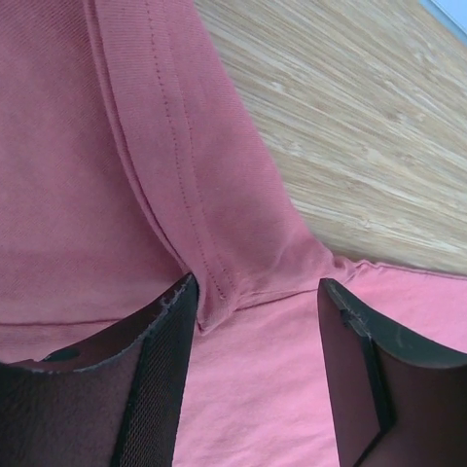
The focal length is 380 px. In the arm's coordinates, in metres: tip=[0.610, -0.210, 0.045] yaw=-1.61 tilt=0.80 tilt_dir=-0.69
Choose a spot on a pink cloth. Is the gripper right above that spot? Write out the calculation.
Pink cloth: pixel (117, 172)
Spot straight below the gripper: (240, 270)
Error right in the image ~ -0.045 m
Error up in the image ~ 0.043 m
Image right, in the arm's axes = (cos(yaw), sin(yaw)) = (cos(-1.61), sin(-1.61)) = (-0.039, -0.999)
Image up, in the arm's axes = (-sin(yaw), cos(yaw)) = (0.999, -0.039)
Move = error right * image right + error up * image up = -0.045 * (-0.039, -0.999) + 0.043 * (0.999, -0.039) = (0.045, 0.043) m
New position = tip + move = (0.610, -0.210) + (0.045, 0.043) = (0.655, -0.167) m
Distance to move = sqrt(0.045**2 + 0.043**2) = 0.062 m
Lined up (within 0.02 m)? 0.062 >= 0.02, so no
